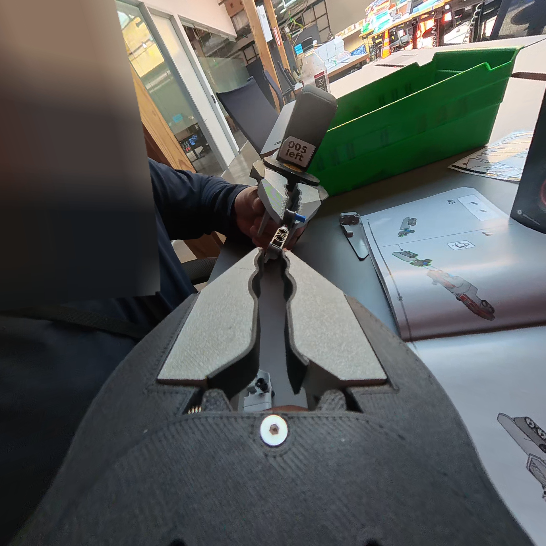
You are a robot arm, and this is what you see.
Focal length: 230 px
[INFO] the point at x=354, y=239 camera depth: 28.8 centimetres
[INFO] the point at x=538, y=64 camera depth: 45.0 centimetres
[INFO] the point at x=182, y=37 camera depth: 390.4 centimetres
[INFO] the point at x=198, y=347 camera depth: 7.3 centimetres
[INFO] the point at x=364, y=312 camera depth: 8.7 centimetres
